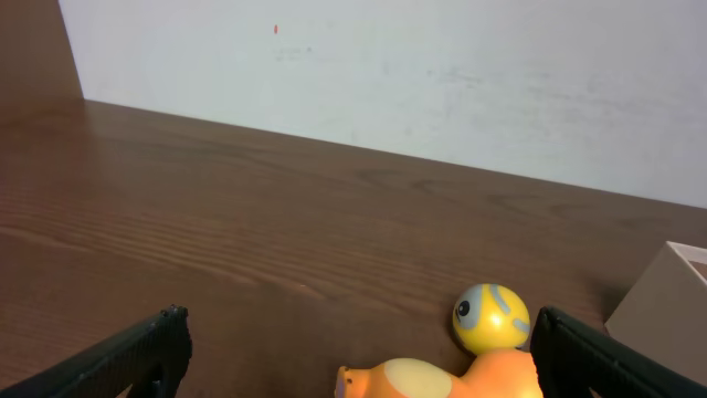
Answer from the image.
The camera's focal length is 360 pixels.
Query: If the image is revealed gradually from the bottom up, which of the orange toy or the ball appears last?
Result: the ball
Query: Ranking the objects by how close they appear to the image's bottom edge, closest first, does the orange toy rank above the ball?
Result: yes
